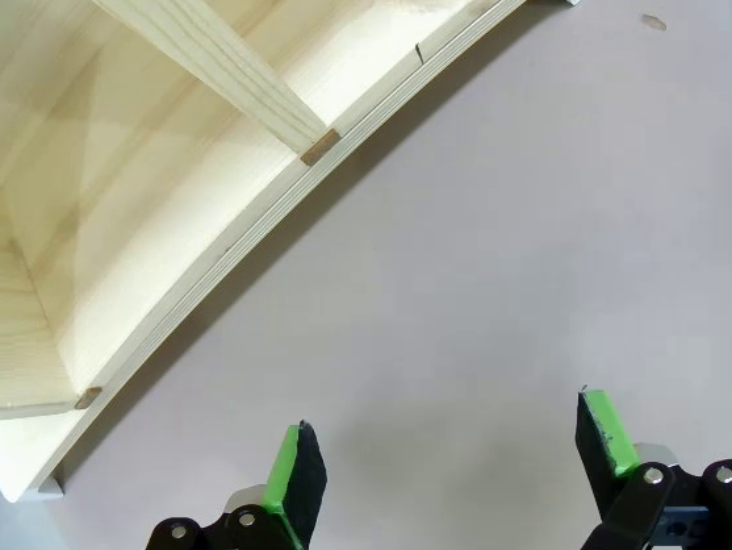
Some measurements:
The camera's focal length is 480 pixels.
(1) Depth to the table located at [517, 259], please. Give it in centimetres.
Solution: about 23.3 centimetres
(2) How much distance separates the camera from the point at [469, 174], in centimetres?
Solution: about 24.5 centimetres
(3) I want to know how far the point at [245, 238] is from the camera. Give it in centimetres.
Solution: about 22.4 centimetres
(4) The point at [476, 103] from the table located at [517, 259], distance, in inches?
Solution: about 3.6 inches
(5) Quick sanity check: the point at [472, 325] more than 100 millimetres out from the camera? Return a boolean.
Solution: true
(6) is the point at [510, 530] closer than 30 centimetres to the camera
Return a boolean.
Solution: true
